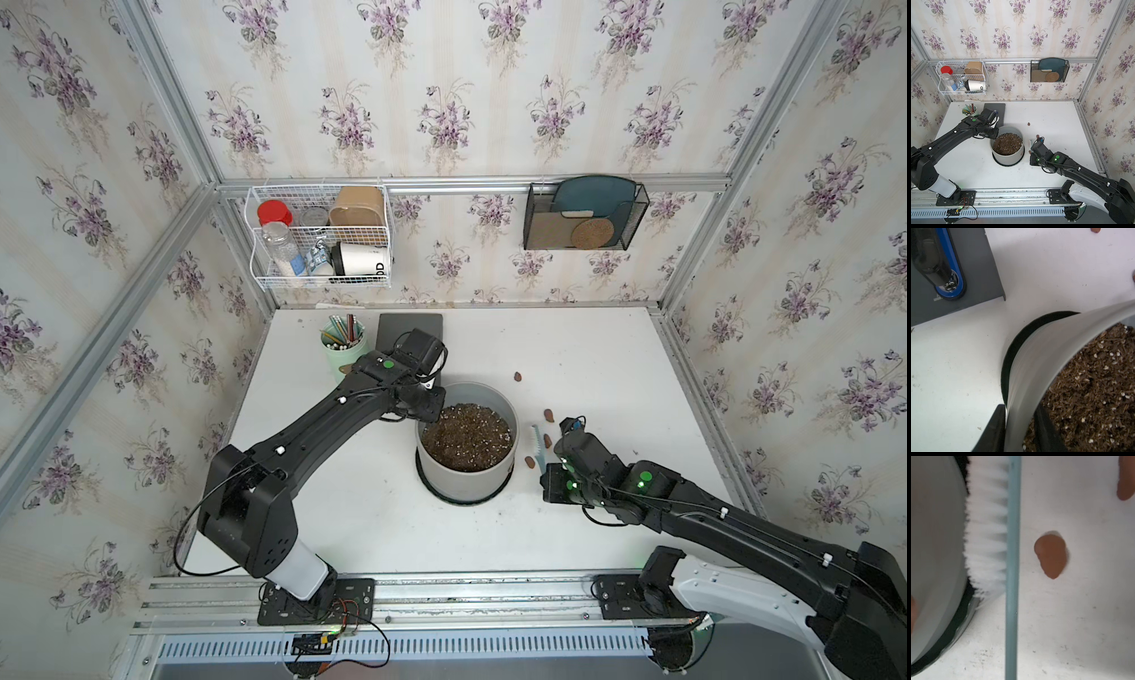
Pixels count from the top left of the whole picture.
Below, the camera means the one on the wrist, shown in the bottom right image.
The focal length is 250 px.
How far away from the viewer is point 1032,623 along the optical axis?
0.174 meters

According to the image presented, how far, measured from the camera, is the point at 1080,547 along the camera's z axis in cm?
17.0

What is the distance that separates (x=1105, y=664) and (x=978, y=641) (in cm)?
9.2

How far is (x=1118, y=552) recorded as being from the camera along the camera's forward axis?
0.163 meters

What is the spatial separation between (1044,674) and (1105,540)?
0.308 ft

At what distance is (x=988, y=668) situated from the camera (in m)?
0.182

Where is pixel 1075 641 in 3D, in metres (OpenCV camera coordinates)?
(0.035, 0.047, 0.166)

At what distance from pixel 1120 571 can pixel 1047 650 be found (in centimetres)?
6.8

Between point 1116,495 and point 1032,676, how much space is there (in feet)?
0.414

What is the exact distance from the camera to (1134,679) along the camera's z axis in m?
0.154

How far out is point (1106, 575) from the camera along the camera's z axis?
6.46 inches

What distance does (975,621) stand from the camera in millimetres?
187

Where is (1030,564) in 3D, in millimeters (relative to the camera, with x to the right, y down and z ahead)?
(4, -1, 179)

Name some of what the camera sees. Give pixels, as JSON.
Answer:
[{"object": "bristles", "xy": [989, 506]}]

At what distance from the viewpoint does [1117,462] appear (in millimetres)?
169
